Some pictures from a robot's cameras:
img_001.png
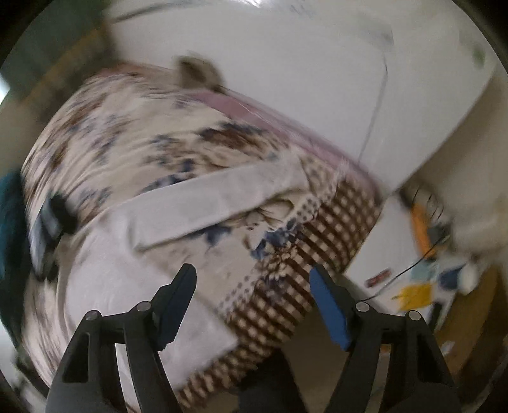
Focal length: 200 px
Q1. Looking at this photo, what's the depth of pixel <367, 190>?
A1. 491 millimetres

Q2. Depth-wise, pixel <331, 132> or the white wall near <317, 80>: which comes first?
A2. The white wall near <317, 80>

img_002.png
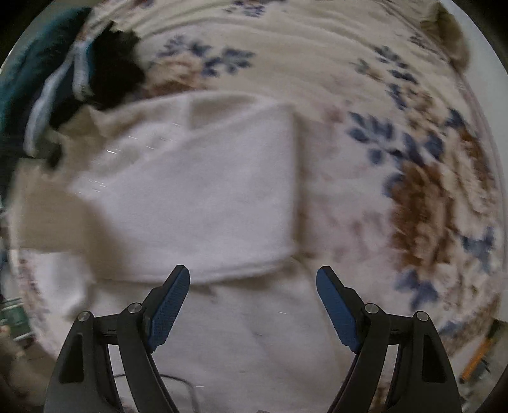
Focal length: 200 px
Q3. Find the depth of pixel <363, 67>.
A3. 199 millimetres

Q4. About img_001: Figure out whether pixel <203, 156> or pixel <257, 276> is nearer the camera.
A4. Pixel <257, 276>

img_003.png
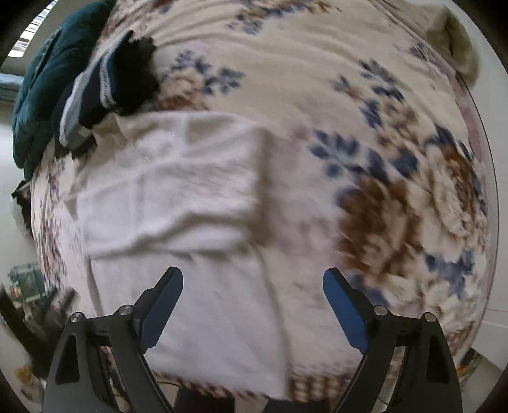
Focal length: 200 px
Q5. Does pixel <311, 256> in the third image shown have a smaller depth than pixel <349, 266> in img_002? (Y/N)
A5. N

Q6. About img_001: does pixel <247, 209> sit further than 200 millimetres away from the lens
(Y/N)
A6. Y

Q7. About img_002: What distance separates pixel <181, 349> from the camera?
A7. 223 millimetres

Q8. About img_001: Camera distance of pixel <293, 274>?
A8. 432 millimetres

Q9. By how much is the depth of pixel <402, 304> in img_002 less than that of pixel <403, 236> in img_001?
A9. 260 millimetres

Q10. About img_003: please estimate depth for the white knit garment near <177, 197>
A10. 280 millimetres

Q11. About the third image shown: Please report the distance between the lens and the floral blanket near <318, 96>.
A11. 238 millimetres

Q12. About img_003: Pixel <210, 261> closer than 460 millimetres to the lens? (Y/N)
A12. Y

